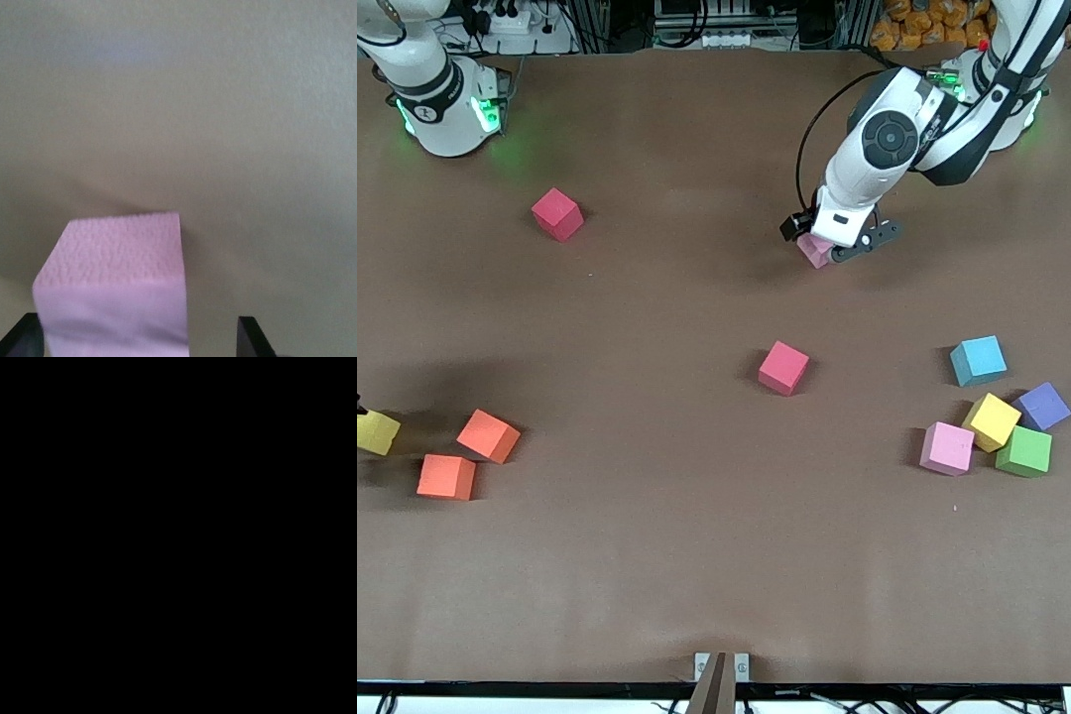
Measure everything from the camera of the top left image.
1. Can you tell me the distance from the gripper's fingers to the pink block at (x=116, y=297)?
4.6 cm
